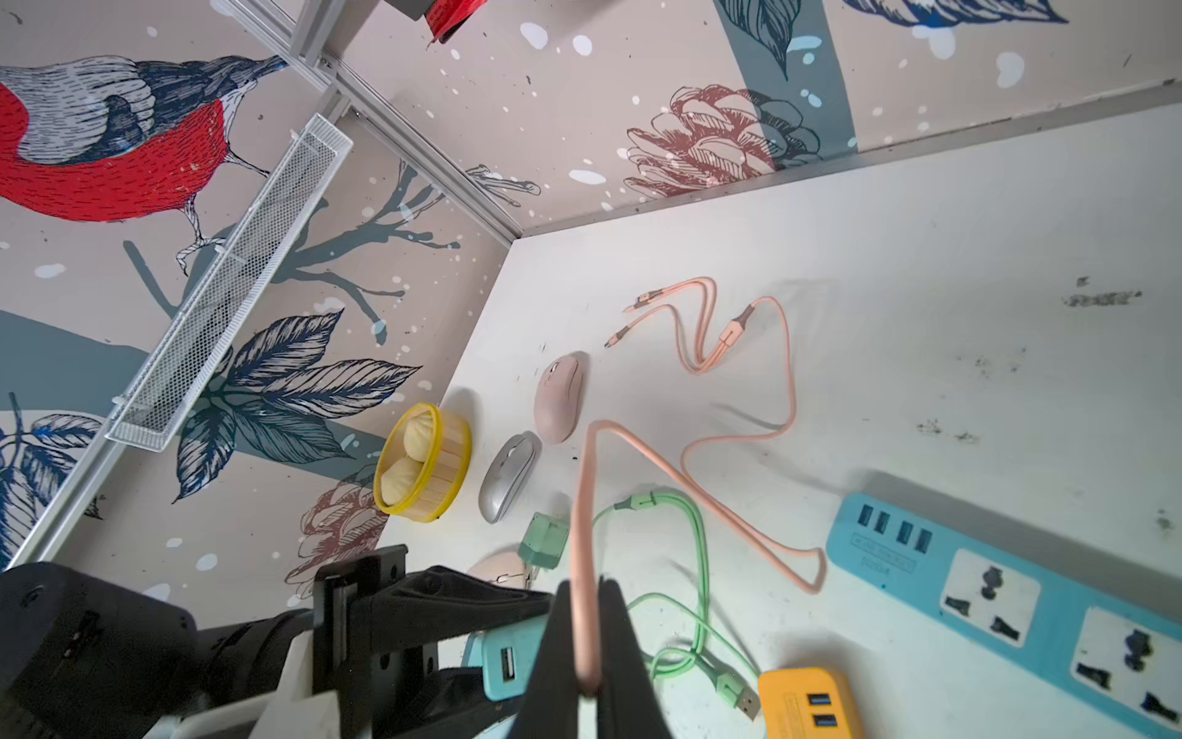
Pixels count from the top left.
The true width of the pink wireless mouse located at (560, 388) is 57 millimetres.
The physical length of the pink wireless mouse located at (560, 388) comes to roughly 106 millimetres.
The range from the camera to the pink wireless mouse located at (560, 388) is 522 millimetres.
